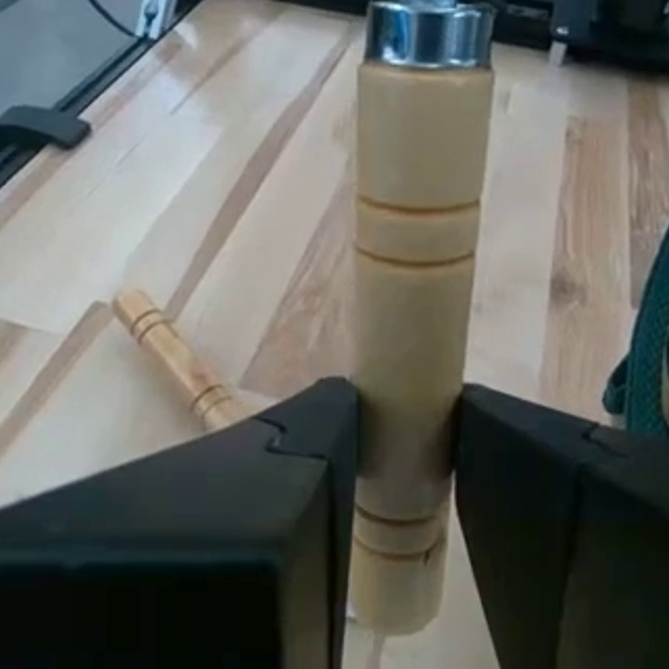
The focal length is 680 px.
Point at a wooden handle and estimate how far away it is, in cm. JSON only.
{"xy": [426, 107], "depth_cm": 8.1}
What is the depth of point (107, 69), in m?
0.496
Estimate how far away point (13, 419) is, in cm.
28.8
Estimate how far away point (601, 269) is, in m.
0.380
